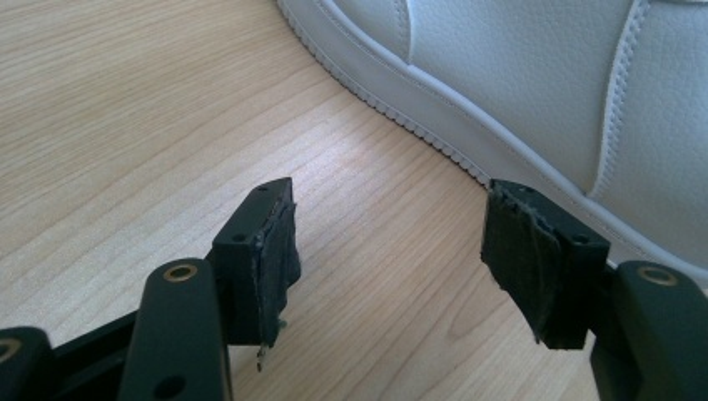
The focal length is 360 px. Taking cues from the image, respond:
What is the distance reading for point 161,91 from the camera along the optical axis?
0.478 ft

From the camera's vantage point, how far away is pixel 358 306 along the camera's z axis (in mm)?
135

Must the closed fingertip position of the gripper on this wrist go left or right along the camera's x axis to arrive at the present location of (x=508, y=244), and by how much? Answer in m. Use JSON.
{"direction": "right", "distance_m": 0.029}

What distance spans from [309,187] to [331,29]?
0.222 feet

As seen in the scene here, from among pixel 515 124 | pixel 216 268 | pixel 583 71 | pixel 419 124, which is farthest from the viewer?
pixel 419 124

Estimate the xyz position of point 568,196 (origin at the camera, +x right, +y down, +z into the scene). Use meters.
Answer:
(0.080, -0.002, 0.135)

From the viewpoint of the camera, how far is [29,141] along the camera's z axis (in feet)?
0.42

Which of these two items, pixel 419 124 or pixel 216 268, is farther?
pixel 419 124

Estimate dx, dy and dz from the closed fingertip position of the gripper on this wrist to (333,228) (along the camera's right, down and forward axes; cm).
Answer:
(-1.8, 0.3, 2.9)

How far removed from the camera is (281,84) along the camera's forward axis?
16.0 centimetres

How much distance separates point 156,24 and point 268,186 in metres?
0.11

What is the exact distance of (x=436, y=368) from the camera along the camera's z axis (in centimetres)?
13.4

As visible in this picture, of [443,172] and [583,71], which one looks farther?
[443,172]

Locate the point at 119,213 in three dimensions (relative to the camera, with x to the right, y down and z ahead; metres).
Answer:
(-0.083, 0.004, 0.127)

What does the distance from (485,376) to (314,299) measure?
0.233ft

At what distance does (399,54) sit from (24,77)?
5.58 inches

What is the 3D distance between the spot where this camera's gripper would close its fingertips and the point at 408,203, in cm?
4.4

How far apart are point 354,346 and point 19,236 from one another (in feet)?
0.39

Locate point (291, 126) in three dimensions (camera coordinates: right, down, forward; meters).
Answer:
(-0.027, -0.032, 0.154)

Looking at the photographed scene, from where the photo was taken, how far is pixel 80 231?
122 millimetres

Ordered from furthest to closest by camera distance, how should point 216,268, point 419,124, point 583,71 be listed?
point 419,124
point 583,71
point 216,268

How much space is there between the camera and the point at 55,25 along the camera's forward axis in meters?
0.14

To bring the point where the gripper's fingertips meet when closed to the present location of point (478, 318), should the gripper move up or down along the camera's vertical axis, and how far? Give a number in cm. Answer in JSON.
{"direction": "down", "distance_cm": 3.9}

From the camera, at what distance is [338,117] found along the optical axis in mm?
161

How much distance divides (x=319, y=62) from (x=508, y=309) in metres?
0.14

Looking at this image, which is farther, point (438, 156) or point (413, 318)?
point (438, 156)

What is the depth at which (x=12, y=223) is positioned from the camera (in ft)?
0.39
